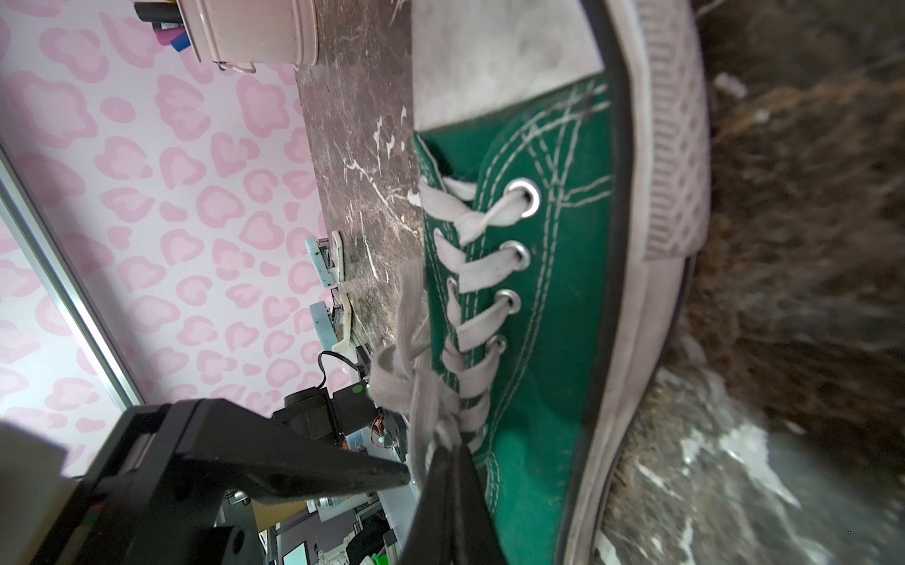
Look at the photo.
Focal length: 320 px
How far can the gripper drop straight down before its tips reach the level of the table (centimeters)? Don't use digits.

Six centimetres.

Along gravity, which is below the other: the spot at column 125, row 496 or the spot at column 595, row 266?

The spot at column 595, row 266.

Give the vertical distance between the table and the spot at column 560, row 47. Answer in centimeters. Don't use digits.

Three centimetres.

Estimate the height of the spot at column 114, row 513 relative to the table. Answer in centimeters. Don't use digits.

Fifteen centimetres.

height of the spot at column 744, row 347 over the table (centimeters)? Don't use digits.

Zero centimetres.

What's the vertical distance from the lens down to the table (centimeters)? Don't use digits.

Nine centimetres.

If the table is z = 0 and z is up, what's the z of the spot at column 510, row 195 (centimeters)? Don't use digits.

Four centimetres.

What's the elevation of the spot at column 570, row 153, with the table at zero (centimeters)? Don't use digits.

Three centimetres.

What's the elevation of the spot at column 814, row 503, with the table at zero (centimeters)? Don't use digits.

Zero centimetres.

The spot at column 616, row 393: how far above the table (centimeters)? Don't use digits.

Two centimetres.

